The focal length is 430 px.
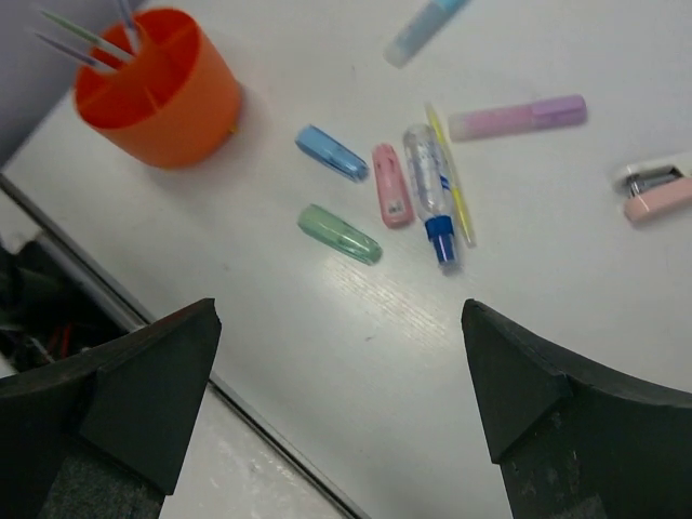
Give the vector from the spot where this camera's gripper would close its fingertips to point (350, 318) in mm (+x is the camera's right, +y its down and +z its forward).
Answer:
(2, 35, 222)

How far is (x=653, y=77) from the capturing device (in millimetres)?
368

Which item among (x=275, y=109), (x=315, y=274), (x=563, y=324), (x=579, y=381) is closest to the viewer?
(x=579, y=381)

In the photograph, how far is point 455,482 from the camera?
0.31 meters

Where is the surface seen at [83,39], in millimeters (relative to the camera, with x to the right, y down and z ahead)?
(-254, -203, 393)

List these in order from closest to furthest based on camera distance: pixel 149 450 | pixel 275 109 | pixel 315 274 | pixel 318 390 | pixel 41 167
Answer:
pixel 149 450 → pixel 318 390 → pixel 315 274 → pixel 275 109 → pixel 41 167

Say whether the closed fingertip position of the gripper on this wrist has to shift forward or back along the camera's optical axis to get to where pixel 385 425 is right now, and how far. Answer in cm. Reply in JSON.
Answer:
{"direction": "forward", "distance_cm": 18.6}

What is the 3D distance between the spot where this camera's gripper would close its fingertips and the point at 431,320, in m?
0.22

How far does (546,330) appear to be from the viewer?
32.6 centimetres

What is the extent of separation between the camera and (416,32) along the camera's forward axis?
0.44m

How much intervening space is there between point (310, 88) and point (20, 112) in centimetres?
43.5

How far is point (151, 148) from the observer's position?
41.9cm

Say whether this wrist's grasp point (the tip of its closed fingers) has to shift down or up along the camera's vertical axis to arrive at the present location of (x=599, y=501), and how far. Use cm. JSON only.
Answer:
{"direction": "down", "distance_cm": 2.1}

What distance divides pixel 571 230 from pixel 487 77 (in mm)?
175

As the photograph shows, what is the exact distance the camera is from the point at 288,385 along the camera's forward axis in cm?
36.7

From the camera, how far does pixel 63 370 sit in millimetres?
86

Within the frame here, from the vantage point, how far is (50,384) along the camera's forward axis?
0.08m

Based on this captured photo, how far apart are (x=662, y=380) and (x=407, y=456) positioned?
0.626 feet

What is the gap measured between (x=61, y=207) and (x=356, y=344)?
1.360 feet

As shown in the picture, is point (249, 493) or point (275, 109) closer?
point (249, 493)

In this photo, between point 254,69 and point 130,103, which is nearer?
point 130,103

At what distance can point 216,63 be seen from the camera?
0.42 metres

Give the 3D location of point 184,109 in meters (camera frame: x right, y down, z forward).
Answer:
(-0.161, -0.138, 0.396)

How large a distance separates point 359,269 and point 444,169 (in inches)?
4.56

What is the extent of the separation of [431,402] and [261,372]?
0.15 metres

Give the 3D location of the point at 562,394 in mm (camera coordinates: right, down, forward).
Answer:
(38, 25, 77)
